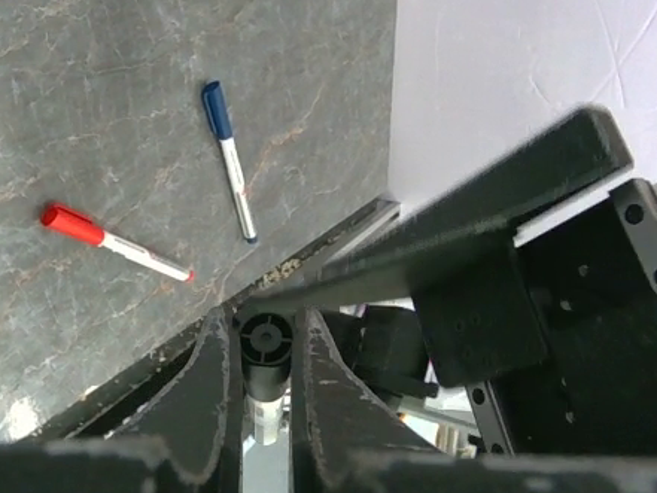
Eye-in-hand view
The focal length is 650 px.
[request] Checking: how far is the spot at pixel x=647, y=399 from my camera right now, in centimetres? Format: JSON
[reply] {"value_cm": 17.7}
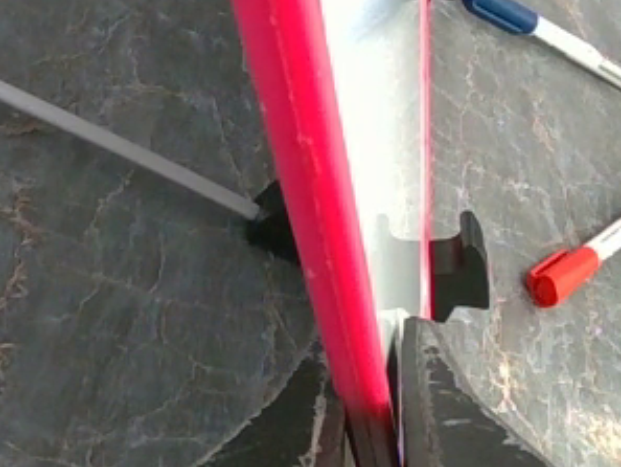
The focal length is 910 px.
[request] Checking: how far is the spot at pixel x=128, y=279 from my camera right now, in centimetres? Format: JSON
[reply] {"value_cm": 21.8}
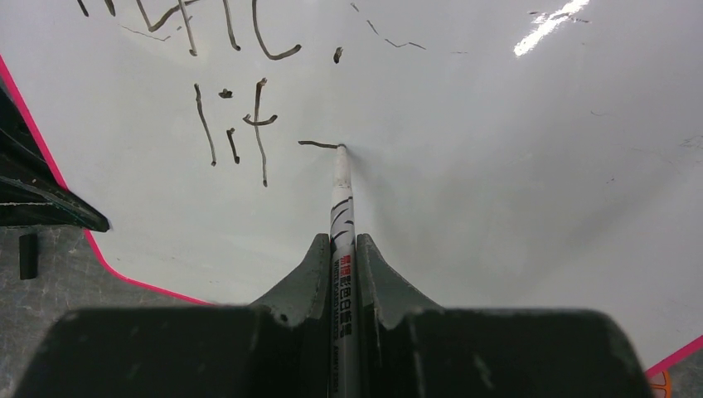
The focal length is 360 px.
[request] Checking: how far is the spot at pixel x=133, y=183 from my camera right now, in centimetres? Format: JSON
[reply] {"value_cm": 23.2}
